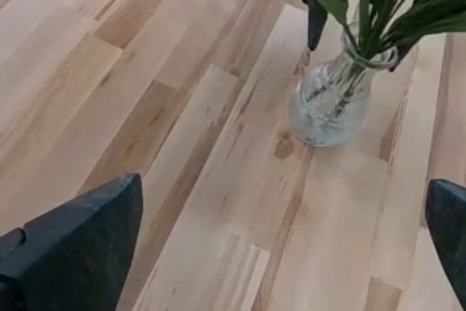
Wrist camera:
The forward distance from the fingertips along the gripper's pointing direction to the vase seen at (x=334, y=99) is 31 centimeters.
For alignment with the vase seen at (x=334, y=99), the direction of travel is right.
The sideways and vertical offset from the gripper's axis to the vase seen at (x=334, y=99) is 7 centimeters right and 7 centimeters down.
